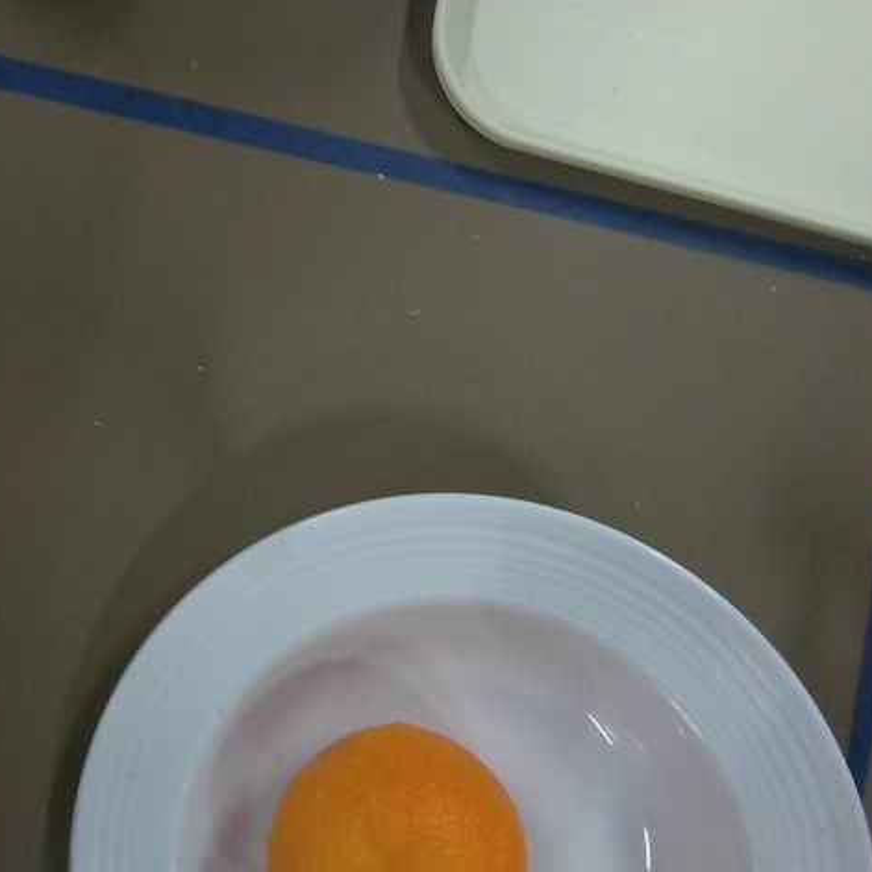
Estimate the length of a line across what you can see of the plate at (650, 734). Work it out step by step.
Physical span ≈ 21.0 cm
Edges: (119, 683), (798, 683)
Span in the image = 798 − 119 = 679 px
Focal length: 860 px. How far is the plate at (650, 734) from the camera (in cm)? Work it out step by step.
Distance = focal length × physical span ÷ span in the image = 860 × 21.0 ÷ 679 = 26.6 cm
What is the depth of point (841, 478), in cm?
31.3
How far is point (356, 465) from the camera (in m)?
0.283
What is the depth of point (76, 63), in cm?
26.9
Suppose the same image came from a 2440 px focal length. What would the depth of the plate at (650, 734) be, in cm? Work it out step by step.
Distance = focal length × physical span ÷ span in the image = 2440 × 21.0 ÷ 679 = 75.5 cm
